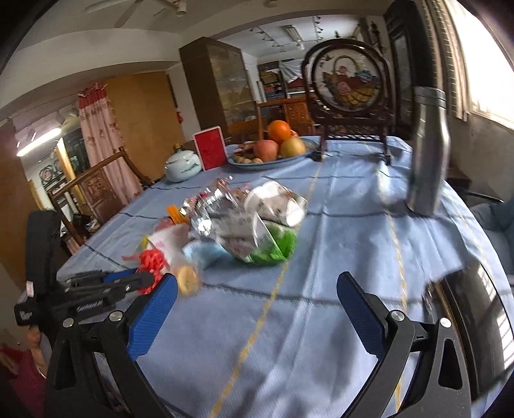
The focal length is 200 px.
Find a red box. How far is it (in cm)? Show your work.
Pixel: (210, 148)
Edges: (197, 152), (224, 144)
Apparent size = sqrt((224 - 197)^2 + (152 - 144)^2) = 28 px
Actual size: about 9.6 cm
Distance = focal length * actual size / apparent size = 200 * 9.6 / 28 = 68.6 cm
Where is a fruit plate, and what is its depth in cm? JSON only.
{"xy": [273, 151], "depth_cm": 56.1}
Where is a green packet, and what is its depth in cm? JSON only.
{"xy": [273, 244], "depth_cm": 22.6}
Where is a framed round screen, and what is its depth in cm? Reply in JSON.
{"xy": [350, 83], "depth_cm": 40.4}
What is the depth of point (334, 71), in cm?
40.8
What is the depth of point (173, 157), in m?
0.63
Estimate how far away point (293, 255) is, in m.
0.26
